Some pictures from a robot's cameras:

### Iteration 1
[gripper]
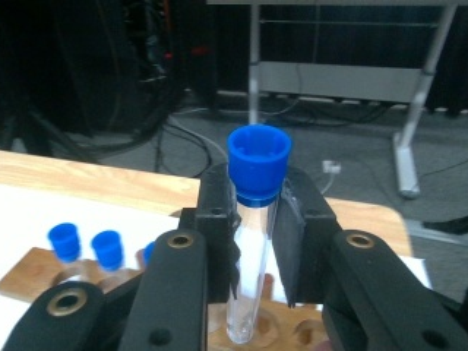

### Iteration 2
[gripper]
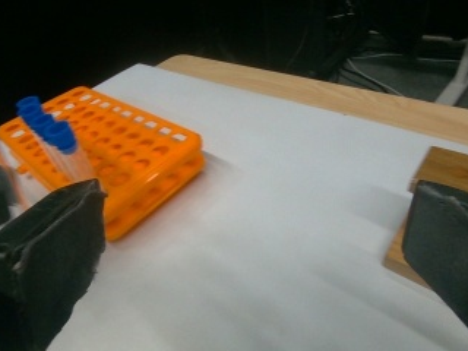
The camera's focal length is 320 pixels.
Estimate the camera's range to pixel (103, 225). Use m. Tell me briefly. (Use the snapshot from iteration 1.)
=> Approximately 0.353 m.
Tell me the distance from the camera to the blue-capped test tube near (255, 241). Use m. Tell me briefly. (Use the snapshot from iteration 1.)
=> Approximately 0.090 m.
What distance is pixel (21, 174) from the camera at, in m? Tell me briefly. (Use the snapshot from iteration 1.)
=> It's 0.472 m away.
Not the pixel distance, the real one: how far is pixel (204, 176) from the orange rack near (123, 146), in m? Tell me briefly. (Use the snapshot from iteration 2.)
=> Looks like 0.084 m.
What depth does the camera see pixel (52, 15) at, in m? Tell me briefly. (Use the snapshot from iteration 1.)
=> The camera is 1.242 m from pixel (52, 15).
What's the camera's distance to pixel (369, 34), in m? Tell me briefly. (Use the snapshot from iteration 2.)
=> 1.921 m, roughly.
